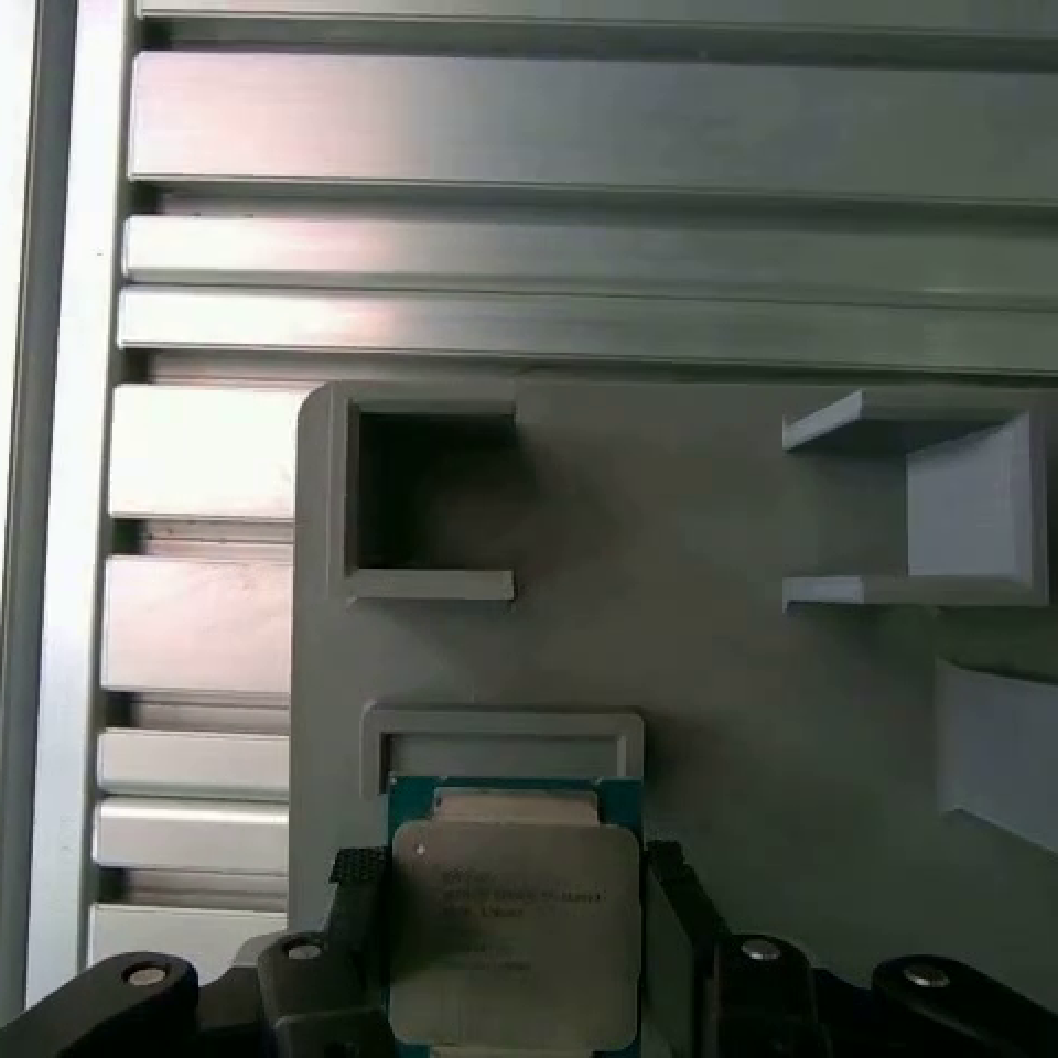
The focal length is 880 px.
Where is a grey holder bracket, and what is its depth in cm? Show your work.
Position in the image: (977, 490)
Edges: (914, 390), (915, 602)
Size in pixels = √((915 − 914)² + (602 − 390)²) = 212 px
Real size ≈ 3.8 cm
Distance = focal length × real size / size in pixels = 880 × 3.8 / 212 = 15.8 cm
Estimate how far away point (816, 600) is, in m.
0.173
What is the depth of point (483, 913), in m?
0.146
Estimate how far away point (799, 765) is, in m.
0.190
